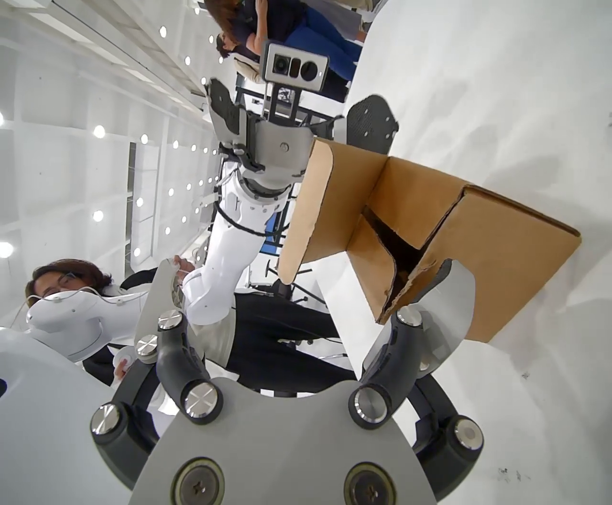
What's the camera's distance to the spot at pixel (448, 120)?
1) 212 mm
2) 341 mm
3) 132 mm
1) 212 mm
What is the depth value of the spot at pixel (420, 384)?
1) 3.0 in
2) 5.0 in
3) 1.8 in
1) 3.0 in
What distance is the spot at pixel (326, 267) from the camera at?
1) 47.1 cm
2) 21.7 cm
1) 47.1 cm
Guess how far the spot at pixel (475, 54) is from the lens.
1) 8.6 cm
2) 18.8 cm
2) 18.8 cm
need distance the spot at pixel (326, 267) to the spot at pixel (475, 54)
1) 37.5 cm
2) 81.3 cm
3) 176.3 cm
1) 37.5 cm
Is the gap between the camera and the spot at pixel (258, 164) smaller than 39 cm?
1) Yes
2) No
1) Yes
